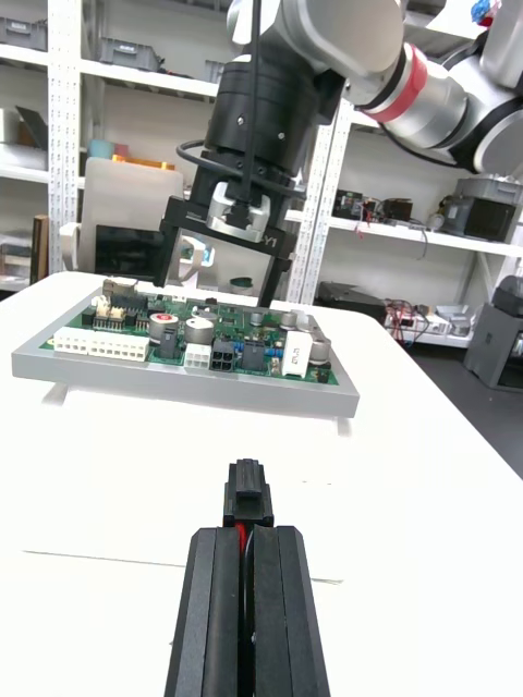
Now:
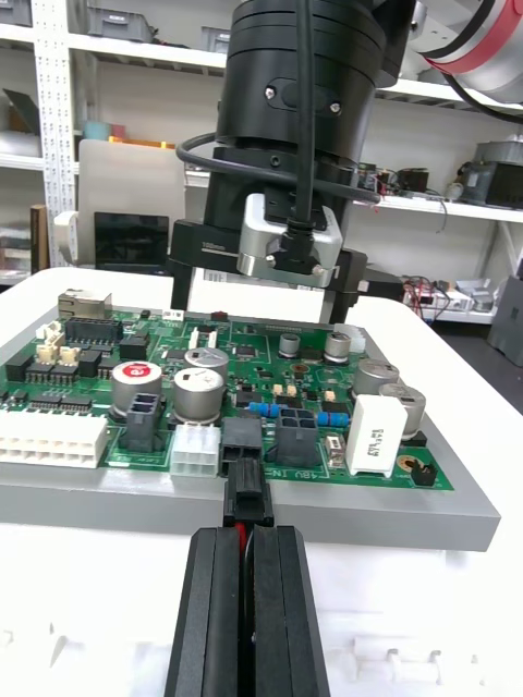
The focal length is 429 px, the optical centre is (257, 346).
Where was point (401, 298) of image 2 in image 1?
[383, 319]
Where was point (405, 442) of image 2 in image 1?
[318, 366]
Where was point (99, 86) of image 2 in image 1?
[106, 108]
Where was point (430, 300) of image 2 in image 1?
[411, 322]
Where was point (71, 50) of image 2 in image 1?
[82, 74]
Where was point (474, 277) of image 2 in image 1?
[454, 303]
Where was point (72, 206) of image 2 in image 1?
[73, 218]
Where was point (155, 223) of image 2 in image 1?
[151, 238]
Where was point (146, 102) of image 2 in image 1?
[149, 125]
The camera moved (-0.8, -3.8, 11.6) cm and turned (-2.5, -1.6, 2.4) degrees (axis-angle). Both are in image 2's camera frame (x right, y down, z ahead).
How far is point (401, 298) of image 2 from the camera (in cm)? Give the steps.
Same point in image 1: (383, 319)
Lens distortion: small
Corrected for the turn = (383, 319) rotated by (2.5, 1.6, -2.4) degrees = (395, 294)
Disparity in x = 395 - 401 = -6 px, too small to triangulate
Estimated depth ~ 261.8 cm
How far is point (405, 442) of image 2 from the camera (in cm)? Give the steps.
Same point in image 1: (318, 366)
Lens distortion: small
Corrected for the turn = (318, 366) rotated by (2.5, 1.6, -2.4) degrees = (331, 344)
Disparity in y = 344 - 442 = -98 px
Pixels from centre = 344 - 346 = -2 px
Depth = (focal length * move down - pixels from centre * move ahead) / disparity = (429 * (-3.8) - (-2) * 11.6) / (-98) = (-1630.2 - (-23.2)) / (-98) = -1607 / (-98) = 16.4 cm
